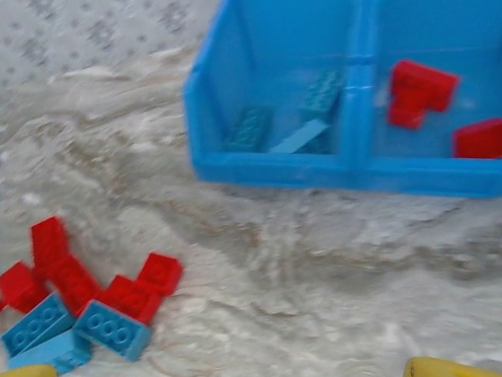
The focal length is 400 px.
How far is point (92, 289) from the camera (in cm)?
37.7
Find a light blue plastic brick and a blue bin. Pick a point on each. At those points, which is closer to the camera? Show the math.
Light blue plastic brick: at (101, 325), depth ~ 35.6 cm
Blue bin: at (275, 38), depth ~ 49.2 cm
Comparison: 35.6 < 49.2
Closer: light blue plastic brick
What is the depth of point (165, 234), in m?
0.418
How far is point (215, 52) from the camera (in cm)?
39.3
